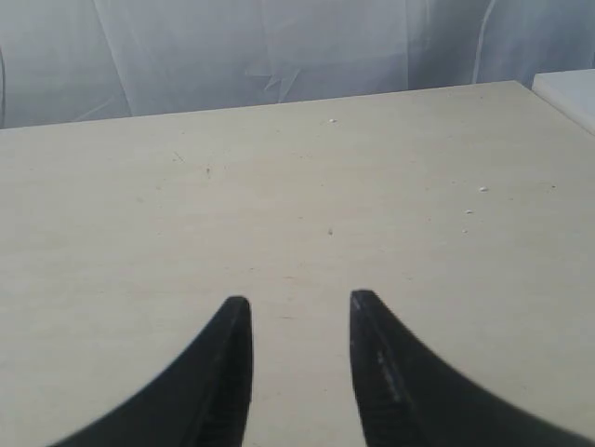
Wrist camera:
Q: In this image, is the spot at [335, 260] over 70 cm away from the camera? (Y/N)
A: N
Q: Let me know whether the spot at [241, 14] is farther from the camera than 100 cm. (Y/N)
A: N
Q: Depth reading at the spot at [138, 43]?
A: 71.9 cm
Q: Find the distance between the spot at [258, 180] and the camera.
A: 50.3 cm
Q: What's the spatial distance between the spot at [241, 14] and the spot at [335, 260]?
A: 47.3 cm
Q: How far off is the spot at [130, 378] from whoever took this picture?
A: 30.7 cm
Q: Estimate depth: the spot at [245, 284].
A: 37.1 cm
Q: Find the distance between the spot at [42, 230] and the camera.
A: 45.4 cm
